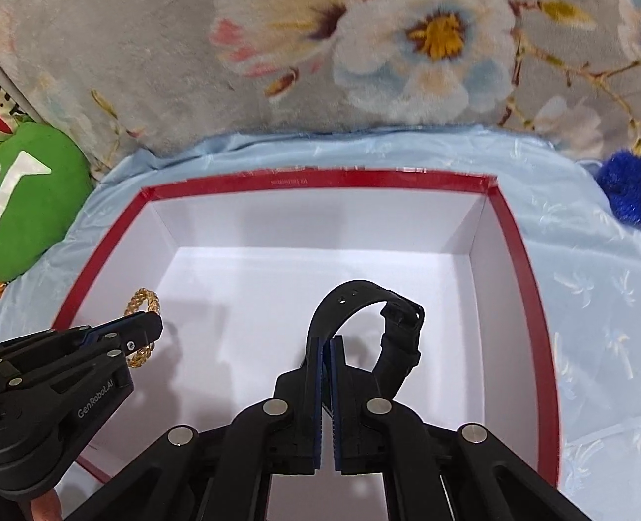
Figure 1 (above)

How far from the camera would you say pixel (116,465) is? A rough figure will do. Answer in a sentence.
Measured from the camera, pixel (116,465) is 170 millimetres away.
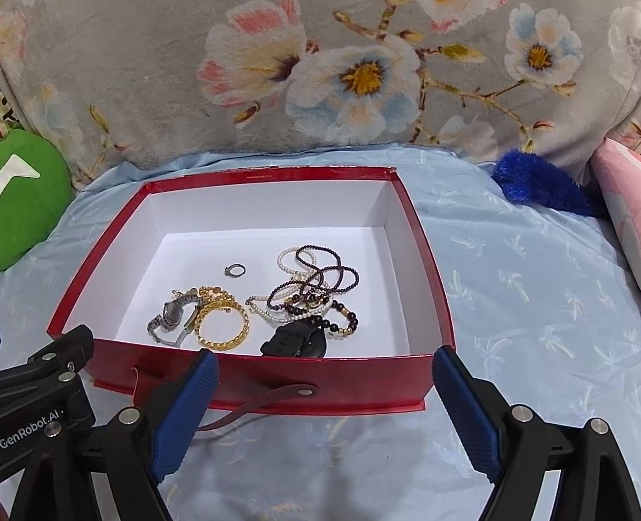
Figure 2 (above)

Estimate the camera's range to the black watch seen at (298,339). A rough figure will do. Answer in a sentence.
In camera coordinates, the black watch seen at (298,339) has a depth of 226 millimetres.
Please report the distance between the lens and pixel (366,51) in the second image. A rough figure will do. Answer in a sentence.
Pixel (366,51) in the second image is at a depth of 369 millimetres.
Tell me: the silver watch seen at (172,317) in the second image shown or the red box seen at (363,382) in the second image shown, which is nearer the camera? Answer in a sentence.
Comparing how far the silver watch seen at (172,317) in the second image shown and the red box seen at (363,382) in the second image shown are from the camera, the nearer is the red box.
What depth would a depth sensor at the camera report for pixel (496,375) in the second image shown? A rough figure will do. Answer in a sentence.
The distance between the lens and pixel (496,375) in the second image shown is 241 millimetres.
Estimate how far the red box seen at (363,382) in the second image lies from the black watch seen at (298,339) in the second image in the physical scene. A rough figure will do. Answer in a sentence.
The real-world distance between the black watch seen at (298,339) in the second image and the red box seen at (363,382) in the second image is approximately 62 millimetres.
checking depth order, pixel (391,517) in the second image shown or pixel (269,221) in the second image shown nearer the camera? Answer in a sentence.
Out of pixel (391,517) in the second image shown and pixel (269,221) in the second image shown, closest to the camera is pixel (391,517) in the second image shown.
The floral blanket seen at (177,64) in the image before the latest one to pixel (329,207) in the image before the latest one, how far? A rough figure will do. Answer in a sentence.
distance from the floral blanket seen at (177,64) in the image before the latest one to pixel (329,207) in the image before the latest one is roughly 293 millimetres
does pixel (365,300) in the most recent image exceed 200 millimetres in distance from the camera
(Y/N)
Y
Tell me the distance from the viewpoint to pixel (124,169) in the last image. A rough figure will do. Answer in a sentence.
Measured from the camera, pixel (124,169) in the last image is 494 millimetres away.
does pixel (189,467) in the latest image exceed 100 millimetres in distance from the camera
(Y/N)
Y
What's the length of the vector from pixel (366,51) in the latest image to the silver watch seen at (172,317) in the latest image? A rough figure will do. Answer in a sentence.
Pixel (366,51) in the latest image and the silver watch seen at (172,317) in the latest image sit about 434 millimetres from each other.
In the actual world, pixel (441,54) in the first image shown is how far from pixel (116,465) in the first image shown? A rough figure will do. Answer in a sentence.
From pixel (441,54) in the first image shown to pixel (116,465) in the first image shown it is 516 millimetres.
